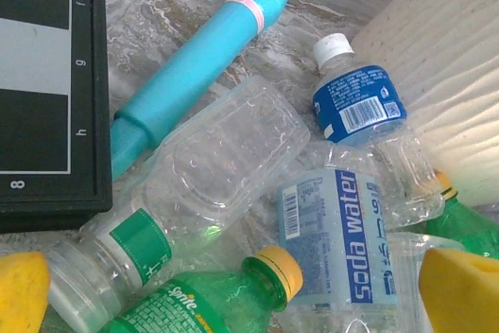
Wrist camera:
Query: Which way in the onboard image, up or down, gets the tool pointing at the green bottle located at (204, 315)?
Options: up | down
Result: down
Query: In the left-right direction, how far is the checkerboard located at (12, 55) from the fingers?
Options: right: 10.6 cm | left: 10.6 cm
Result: left: 10.6 cm
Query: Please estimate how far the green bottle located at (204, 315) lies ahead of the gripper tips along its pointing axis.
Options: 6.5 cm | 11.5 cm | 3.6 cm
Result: 3.6 cm
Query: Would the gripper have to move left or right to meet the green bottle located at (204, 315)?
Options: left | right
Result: left
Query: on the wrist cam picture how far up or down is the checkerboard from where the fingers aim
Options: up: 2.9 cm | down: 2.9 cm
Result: up: 2.9 cm
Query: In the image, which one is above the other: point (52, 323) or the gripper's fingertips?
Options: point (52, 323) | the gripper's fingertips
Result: the gripper's fingertips
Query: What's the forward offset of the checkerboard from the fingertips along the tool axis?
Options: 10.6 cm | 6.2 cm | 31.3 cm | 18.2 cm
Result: 10.6 cm
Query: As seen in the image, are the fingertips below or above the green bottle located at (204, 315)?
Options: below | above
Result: above
